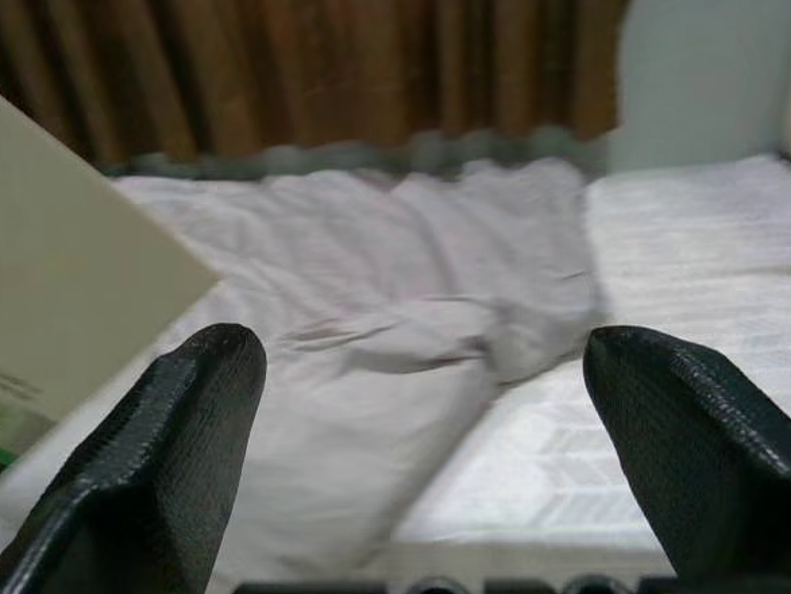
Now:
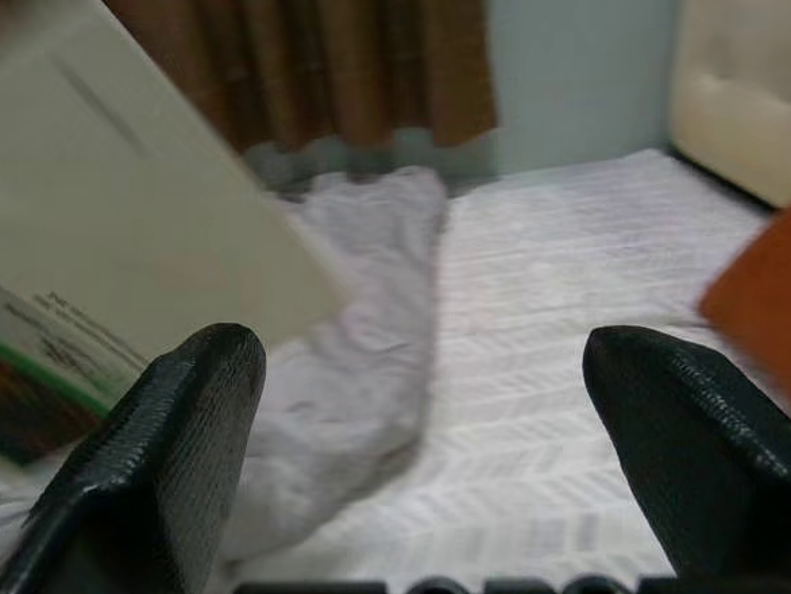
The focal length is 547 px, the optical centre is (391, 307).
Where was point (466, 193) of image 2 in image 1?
[597, 183]
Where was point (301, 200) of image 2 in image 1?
[458, 180]
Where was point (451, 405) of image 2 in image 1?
[623, 316]
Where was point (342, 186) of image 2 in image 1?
[493, 170]
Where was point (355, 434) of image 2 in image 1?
[569, 315]
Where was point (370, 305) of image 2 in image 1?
[543, 251]
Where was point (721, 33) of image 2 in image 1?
out of view
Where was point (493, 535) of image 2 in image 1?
hidden
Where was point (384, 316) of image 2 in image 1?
[556, 258]
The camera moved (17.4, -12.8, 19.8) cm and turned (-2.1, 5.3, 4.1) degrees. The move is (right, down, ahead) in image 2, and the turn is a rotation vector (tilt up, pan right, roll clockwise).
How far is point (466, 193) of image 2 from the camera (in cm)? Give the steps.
Match in image 1: (597, 183)
Lens distortion: small
Without the rotation = (597, 183) rotated by (2.1, -5.3, -4.1) degrees = (533, 153)
Disparity in x = 533 − 466 = 67 px
Pixels from centre = 533 − 391 = 142 px
Depth = (focal length × move right − pixels from centre × move ahead) ÷ disparity = (547 × 17.4 − 142 × 19.8) ÷ 67 = (9517.8 − 2811.6) ÷ 67 = 6706.2 ÷ 67 = 100.1 cm
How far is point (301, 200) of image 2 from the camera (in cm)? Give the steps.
Match in image 1: (458, 180)
Lens distortion: small
Without the rotation = (458, 180) rotated by (2.1, -5.3, -4.1) degrees = (398, 157)
Disparity in x = 398 − 301 = 97 px
Pixels from centre = 398 − 391 = 7 px
Depth = (focal length × move right − pixels from centre × move ahead) ÷ disparity = (547 × 17.4 − 7 × 19.8) ÷ 97 = (9517.8 − 138.6) ÷ 97 = 9379.2 ÷ 97 = 96.7 cm
